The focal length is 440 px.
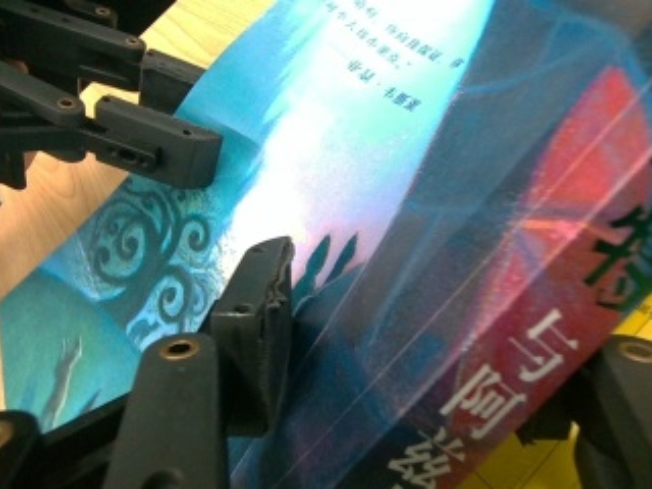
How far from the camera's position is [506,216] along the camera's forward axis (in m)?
0.065

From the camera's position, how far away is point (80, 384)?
16.8cm

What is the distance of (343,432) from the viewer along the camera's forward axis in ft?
0.232

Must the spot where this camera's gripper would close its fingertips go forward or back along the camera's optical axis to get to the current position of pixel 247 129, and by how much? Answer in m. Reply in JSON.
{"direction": "forward", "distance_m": 0.055}

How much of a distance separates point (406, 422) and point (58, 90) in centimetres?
14.4

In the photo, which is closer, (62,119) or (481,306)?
(481,306)

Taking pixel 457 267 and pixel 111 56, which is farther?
pixel 111 56

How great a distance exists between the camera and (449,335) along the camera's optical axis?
0.063 metres

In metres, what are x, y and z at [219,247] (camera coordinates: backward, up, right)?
(-0.157, -0.001, -0.037)

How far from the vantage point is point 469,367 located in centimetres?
6.0

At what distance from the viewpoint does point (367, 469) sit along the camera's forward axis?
67 mm

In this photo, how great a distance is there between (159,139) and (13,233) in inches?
7.63

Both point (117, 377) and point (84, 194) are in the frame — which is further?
point (84, 194)

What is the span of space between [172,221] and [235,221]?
3.3 centimetres

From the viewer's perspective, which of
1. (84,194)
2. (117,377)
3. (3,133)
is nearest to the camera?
(3,133)

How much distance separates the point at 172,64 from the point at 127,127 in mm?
44

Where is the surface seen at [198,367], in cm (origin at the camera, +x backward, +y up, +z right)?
(-6.3, -1.8, -1.8)

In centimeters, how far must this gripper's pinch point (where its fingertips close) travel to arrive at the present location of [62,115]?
10.4

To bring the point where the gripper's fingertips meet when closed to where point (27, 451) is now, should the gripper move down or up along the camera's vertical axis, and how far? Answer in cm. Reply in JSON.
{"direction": "down", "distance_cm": 1.8}

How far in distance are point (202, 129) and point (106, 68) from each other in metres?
0.064

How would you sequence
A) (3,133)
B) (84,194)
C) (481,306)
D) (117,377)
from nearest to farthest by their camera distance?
(481,306) → (3,133) → (117,377) → (84,194)

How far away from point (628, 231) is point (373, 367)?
0.042 meters

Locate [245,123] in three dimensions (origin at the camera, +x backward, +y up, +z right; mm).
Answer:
(-168, 46, -30)

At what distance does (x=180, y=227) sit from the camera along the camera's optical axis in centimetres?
17.0

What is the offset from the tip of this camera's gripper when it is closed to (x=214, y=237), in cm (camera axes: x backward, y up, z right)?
(-4.8, 0.9, -5.2)

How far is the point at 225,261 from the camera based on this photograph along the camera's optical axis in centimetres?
15.3

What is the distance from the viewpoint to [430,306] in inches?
2.70
